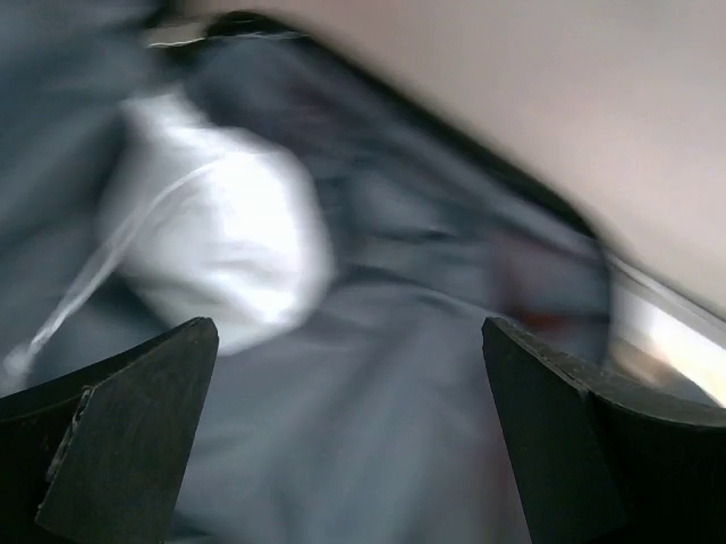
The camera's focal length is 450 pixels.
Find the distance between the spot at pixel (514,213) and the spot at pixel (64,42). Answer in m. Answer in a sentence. As the crow flies, the spot at pixel (514,213) to the spot at pixel (64,42) is 0.358 m.
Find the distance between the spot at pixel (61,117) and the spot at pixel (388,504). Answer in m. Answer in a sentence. As the crow flies, the spot at pixel (61,117) to the spot at pixel (388,504) is 0.353 m.
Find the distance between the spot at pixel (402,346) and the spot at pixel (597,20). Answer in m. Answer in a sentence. As the crow flies, the spot at pixel (402,346) to the spot at pixel (597,20) is 0.309 m.
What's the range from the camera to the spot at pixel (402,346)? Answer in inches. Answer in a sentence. Relative to the camera, the spot at pixel (402,346) sits at a depth of 15.2 in.
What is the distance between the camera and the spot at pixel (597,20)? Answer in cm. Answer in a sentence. Seen from the camera, the spot at pixel (597,20) lies at a depth of 35.3 cm.
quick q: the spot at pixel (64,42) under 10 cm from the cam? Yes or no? no
